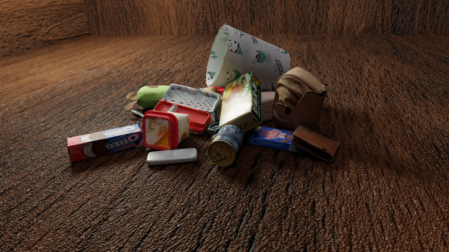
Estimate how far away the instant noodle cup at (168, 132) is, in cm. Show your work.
Opposite edges: (141, 130), (189, 130)
Real size parallel to the image plane ≈ 14.1 cm
Apparent size = 189 - 141 = 48 px
Focal length ≈ 320 px
Depth = focal length * real size / apparent size = 320 * 14.1 / 48 = 94.0 cm
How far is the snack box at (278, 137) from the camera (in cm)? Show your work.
Opposite edges: (248, 140), (301, 149)
Real size parallel to the image plane ≈ 15.9 cm
Apparent size = sqrt((301 - 248)^2 + (149 - 140)^2) = 54 px
Depth = focal length * real size / apparent size = 320 * 15.9 / 54 = 94.2 cm
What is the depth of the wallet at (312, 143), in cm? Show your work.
Opposite edges: (293, 133), (335, 153)
Real size parallel to the image plane ≈ 12.8 cm
Apparent size = sqrt((335 - 293)^2 + (153 - 133)^2) = 47 px
Depth = focal length * real size / apparent size = 320 * 12.8 / 47 = 87.1 cm
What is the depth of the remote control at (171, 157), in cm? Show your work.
Opposite edges: (146, 159), (197, 154)
Real size parallel to the image plane ≈ 14.0 cm
Apparent size = sqrt((197 - 146)^2 + (159 - 154)^2) = 51 px
Depth = focal length * real size / apparent size = 320 * 14.0 / 51 = 87.8 cm
